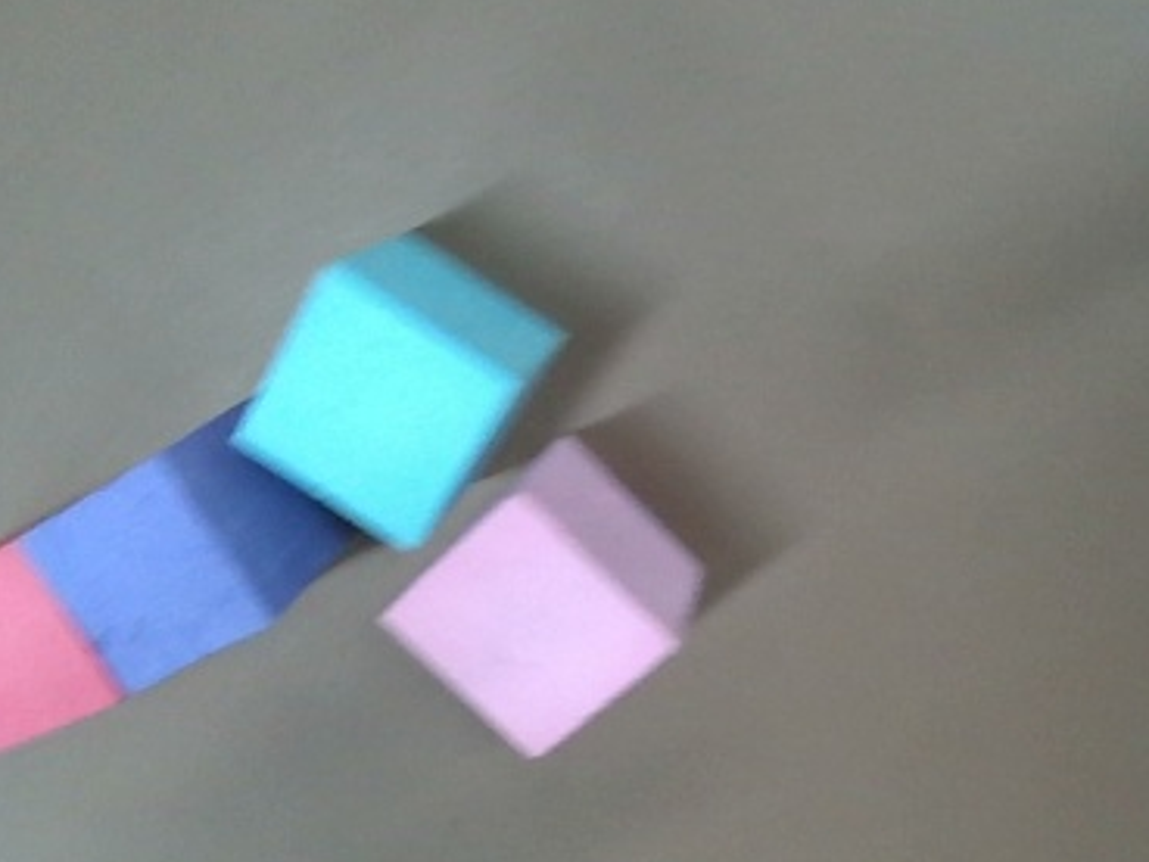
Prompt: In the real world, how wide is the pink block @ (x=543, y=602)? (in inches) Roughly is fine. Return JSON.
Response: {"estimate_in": 3}

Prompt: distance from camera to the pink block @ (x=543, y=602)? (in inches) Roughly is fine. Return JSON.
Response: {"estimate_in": 13}

